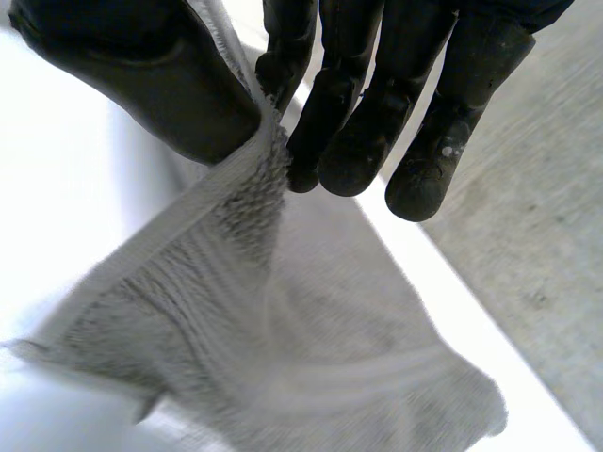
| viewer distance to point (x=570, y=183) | 20.5 inches |
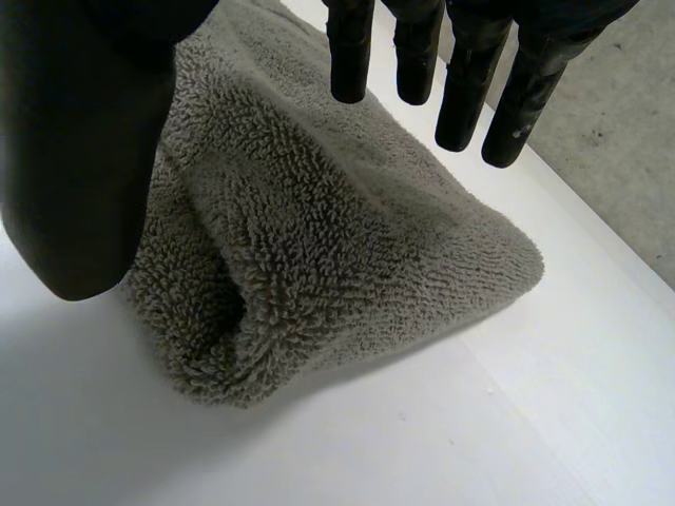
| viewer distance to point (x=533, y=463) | 7.3 inches |
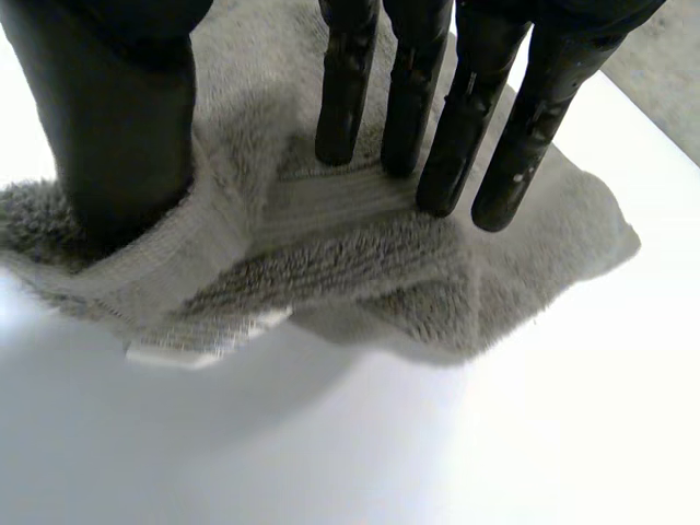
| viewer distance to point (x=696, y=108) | 21.0 inches |
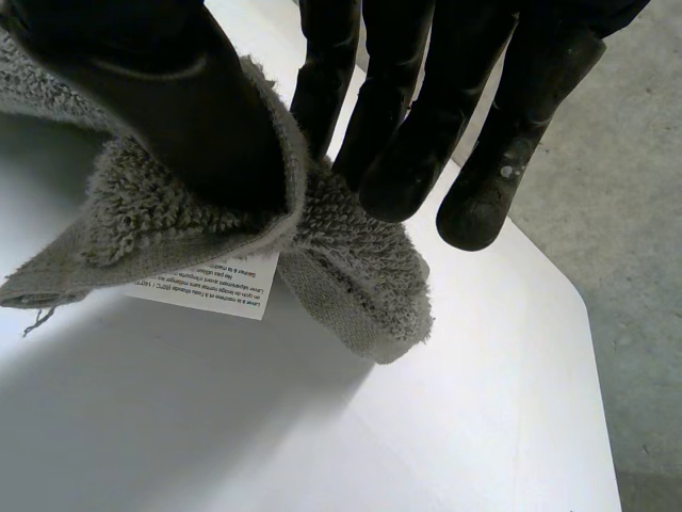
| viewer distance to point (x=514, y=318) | 17.1 inches |
